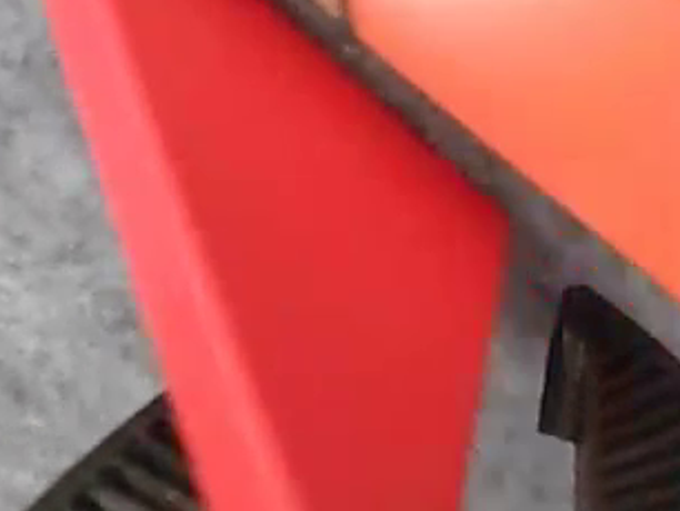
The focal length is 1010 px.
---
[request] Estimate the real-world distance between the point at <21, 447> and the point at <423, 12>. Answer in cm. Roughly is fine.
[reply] 8cm
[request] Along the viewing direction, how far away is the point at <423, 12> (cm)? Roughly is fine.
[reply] 10cm
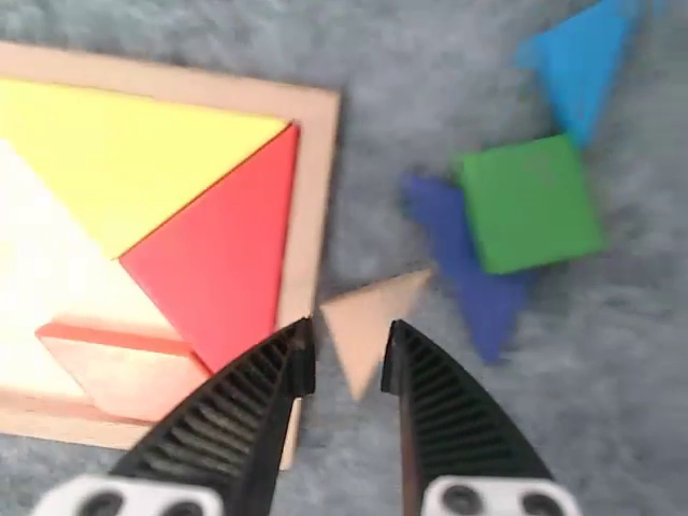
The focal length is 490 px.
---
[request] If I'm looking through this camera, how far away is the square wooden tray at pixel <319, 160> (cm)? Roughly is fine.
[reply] 14cm
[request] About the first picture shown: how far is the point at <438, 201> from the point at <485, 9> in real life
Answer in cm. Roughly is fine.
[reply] 2cm
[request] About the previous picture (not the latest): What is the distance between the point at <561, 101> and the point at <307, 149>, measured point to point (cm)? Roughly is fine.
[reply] 3cm
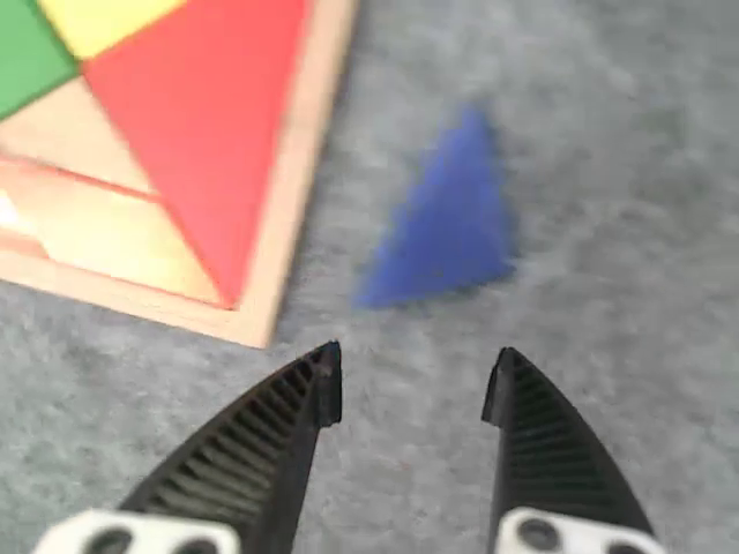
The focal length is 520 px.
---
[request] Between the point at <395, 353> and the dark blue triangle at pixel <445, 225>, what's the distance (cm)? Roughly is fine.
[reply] 4cm
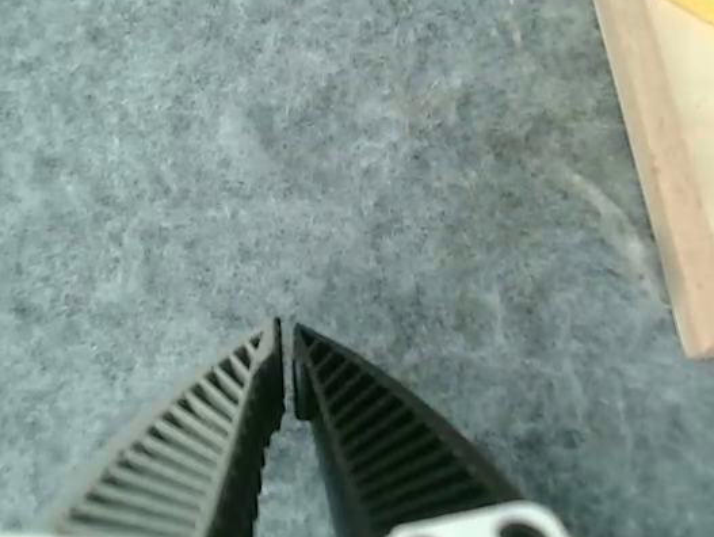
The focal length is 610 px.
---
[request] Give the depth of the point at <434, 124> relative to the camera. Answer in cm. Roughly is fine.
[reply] 17cm
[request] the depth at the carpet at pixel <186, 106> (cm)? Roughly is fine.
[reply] 18cm
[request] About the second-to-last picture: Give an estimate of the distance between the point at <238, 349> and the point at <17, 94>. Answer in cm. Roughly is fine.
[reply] 9cm
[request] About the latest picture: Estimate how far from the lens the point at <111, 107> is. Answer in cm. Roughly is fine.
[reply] 18cm
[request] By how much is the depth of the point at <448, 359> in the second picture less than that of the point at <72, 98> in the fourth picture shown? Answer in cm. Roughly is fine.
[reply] 7cm
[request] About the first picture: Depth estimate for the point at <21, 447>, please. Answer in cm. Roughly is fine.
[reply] 14cm
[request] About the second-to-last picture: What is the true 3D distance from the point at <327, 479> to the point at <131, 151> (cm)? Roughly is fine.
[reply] 12cm
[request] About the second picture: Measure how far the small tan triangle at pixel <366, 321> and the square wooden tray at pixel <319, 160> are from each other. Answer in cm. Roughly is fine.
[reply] 5cm
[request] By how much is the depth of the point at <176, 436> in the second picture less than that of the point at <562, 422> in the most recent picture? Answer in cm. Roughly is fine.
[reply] 6cm
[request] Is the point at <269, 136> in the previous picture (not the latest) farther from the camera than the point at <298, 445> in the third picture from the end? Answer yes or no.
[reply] No
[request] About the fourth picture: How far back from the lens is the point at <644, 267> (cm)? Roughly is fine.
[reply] 16cm
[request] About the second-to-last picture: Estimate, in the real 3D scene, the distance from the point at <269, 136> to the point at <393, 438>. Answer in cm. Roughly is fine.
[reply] 10cm
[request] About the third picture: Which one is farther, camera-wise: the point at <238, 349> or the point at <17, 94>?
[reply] The point at <238, 349>
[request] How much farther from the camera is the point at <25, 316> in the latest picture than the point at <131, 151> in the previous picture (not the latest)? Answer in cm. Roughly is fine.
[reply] 3cm
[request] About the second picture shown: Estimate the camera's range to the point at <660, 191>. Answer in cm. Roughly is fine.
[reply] 15cm
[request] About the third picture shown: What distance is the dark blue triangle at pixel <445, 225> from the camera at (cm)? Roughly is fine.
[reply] 15cm
